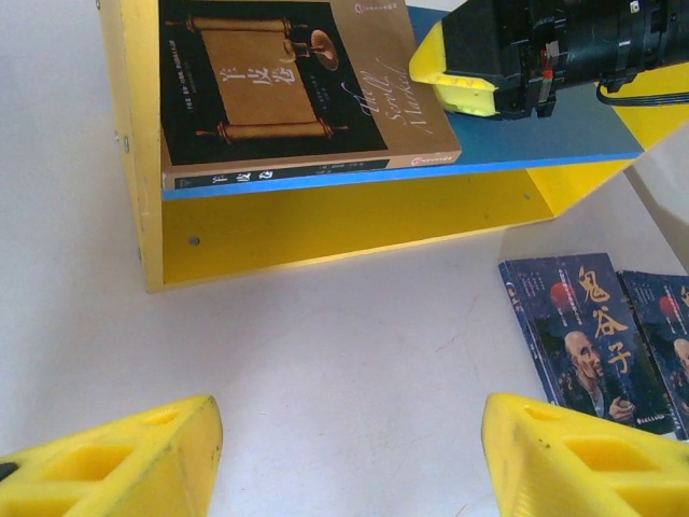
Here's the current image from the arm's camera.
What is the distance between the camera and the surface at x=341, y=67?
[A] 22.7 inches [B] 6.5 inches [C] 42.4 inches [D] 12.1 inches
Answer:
D
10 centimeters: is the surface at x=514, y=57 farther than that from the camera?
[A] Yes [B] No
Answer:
A
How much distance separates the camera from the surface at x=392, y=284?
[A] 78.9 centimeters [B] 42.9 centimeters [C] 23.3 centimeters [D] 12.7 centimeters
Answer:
B
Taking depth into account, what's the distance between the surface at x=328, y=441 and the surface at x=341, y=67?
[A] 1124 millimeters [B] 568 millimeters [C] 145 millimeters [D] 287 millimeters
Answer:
D
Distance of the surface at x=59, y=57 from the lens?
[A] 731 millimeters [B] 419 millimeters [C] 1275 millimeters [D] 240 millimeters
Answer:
B
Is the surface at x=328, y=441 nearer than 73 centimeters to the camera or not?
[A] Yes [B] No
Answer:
A
